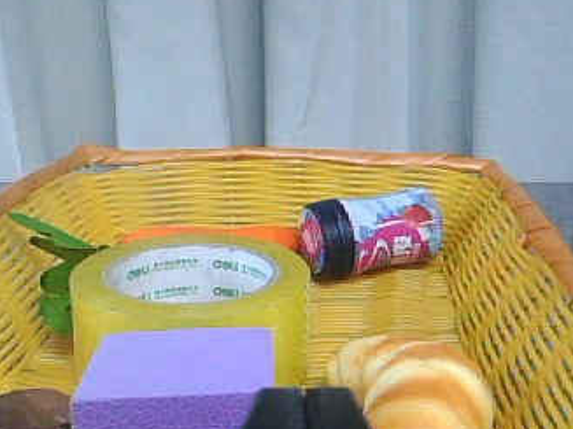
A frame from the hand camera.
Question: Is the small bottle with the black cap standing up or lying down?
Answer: It is lying on its side.

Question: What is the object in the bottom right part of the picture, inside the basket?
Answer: It is a golden-brown bread roll with a swirled, ridged shape.

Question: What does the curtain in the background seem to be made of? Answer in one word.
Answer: Fabric

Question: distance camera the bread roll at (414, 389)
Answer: 30.4 centimeters

